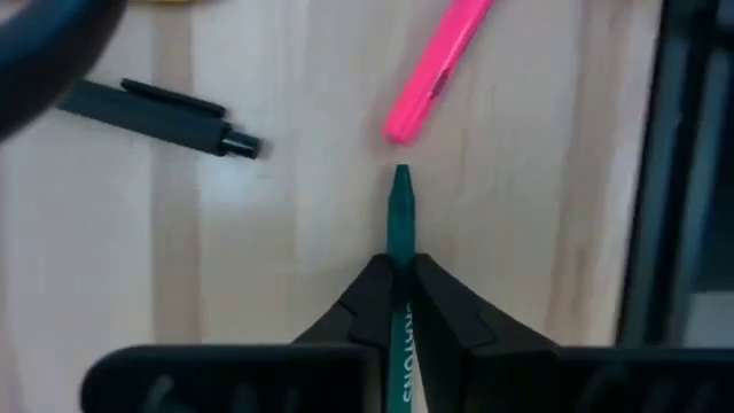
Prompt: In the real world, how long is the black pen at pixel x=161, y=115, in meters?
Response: close to 0.050 meters

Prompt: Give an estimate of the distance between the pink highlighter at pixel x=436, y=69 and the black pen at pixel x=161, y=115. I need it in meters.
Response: It comes to 0.069 meters.

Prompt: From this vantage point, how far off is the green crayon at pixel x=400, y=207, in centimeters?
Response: 9.5 centimeters or so.

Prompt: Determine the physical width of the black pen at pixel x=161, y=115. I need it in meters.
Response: 0.013 meters or so.

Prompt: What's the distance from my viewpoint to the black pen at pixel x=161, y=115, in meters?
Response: Depth: 0.093 meters.

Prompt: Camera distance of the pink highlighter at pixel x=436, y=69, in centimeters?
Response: Depth: 8.9 centimeters.

